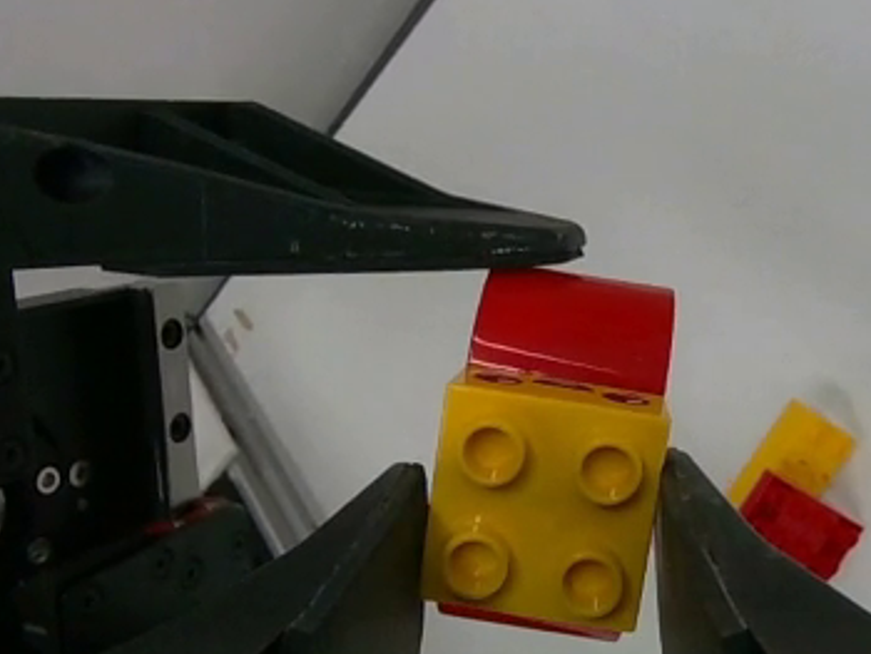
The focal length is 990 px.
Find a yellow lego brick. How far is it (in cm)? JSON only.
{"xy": [802, 448], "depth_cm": 44.8}
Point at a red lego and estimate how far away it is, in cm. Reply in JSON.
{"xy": [785, 515], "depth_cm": 43.2}
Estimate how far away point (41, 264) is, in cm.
13.5
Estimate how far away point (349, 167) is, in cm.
18.7
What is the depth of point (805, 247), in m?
0.511
